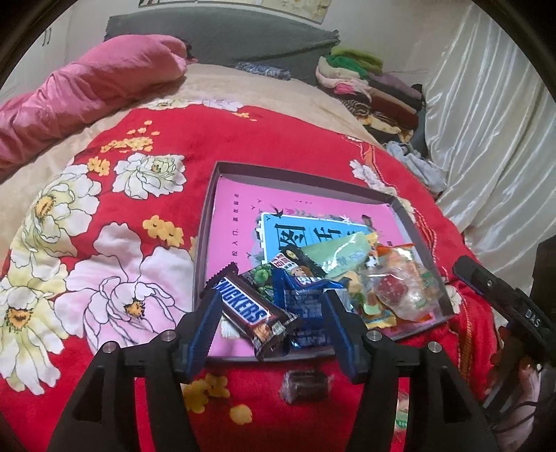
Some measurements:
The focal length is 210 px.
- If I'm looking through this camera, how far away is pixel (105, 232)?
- 16.3 cm
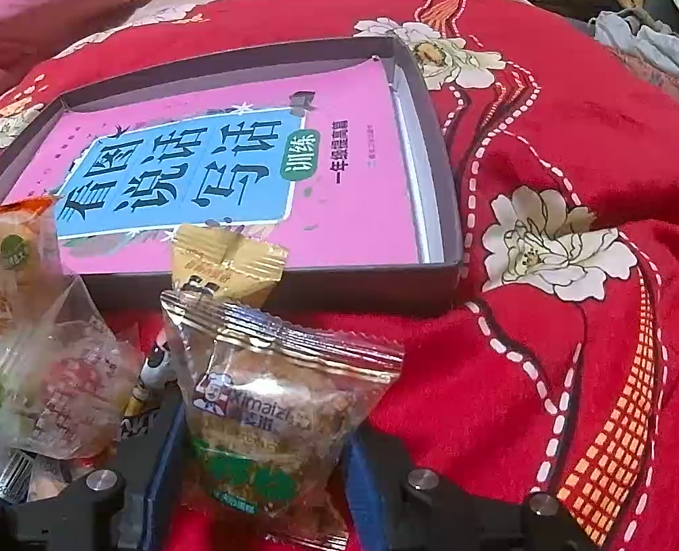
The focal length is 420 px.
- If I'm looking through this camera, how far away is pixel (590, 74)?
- 27.6 cm
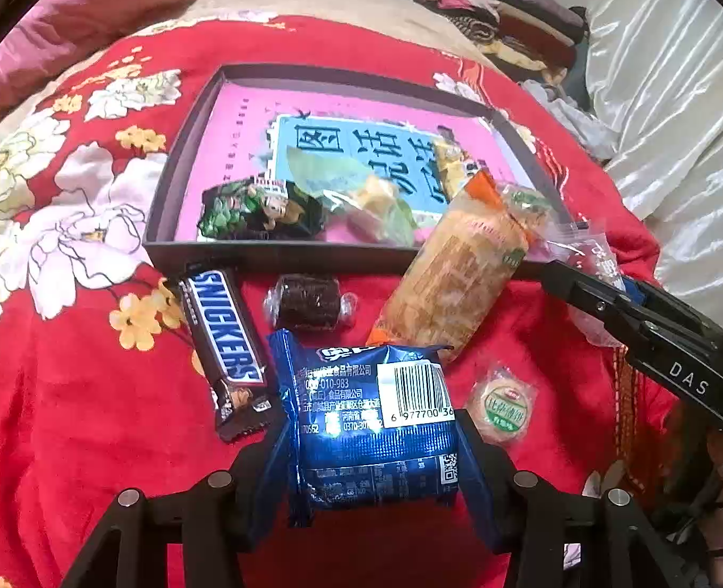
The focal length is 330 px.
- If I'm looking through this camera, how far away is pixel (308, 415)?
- 9.6 cm
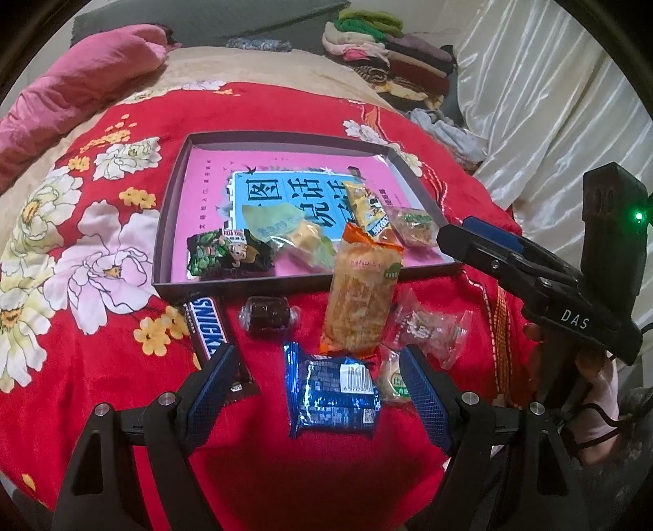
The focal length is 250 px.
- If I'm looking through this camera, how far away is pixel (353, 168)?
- 33.2 cm
